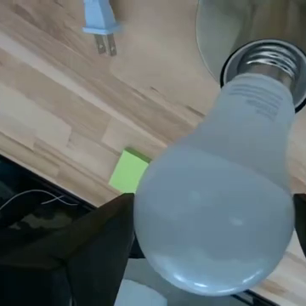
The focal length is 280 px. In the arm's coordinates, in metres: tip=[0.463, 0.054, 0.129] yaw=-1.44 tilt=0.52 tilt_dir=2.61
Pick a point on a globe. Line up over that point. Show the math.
Globe: pixel (162, 196)
Spot straight below the gripper: (263, 66)
Gap right in the image ~ -0.012 m
Gap up in the image ~ 0.022 m (as if seen from straight overhead; perspective puts the point's pixel below the landing spot)
Image right, in the arm's axes = (cos(yaw), sin(yaw)) = (cos(-1.44), sin(-1.44)) = (0.130, -0.991)
Image up, in the arm's axes = (-sin(yaw), cos(yaw)) = (0.991, 0.130)
Move = gap right * image right + gap up * image up = -0.012 * (0.130, -0.991) + 0.022 * (0.991, 0.130) = (0.020, 0.015) m
Goal = tip + move = (0.463, 0.054) + (0.020, 0.015) = (0.483, 0.069) m
Length of the move = sqrt(0.020**2 + 0.015**2) = 0.025 m
Lined up already (within 0.02 m)? 0.025 >= 0.02, so no
